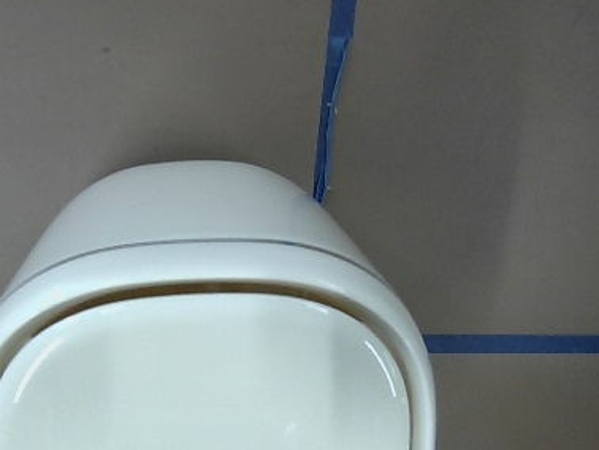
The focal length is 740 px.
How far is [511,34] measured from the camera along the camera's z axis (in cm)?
31.1

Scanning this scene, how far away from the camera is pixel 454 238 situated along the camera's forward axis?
1.105ft

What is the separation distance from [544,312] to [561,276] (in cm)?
1.9

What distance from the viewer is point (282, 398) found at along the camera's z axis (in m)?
0.191

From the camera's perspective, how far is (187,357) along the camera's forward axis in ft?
0.600

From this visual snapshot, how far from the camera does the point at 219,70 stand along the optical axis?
297 mm

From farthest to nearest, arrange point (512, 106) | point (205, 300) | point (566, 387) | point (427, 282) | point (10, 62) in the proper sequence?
point (566, 387) > point (427, 282) > point (512, 106) > point (10, 62) > point (205, 300)

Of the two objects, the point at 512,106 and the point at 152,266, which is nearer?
the point at 152,266

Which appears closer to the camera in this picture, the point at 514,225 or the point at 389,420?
the point at 389,420

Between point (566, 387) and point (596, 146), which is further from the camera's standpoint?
point (566, 387)

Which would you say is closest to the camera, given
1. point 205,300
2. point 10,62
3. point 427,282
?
point 205,300

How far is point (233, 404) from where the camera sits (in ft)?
0.618

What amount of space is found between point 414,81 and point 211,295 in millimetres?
165

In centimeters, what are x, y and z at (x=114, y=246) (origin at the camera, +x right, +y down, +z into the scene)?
(-4.9, 0.6, 19.3)

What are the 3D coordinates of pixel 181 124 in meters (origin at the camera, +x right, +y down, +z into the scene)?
(-0.048, -0.041, 0.302)

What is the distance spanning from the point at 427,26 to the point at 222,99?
0.282 ft

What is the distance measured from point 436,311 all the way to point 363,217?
60mm

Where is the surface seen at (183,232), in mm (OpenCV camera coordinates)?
(-32, 2, 204)

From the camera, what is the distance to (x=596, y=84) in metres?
0.324

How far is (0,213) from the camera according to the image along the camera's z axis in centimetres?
30.1

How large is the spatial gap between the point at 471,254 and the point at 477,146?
49 mm

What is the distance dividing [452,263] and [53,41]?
0.195 metres

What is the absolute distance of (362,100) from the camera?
0.310 metres
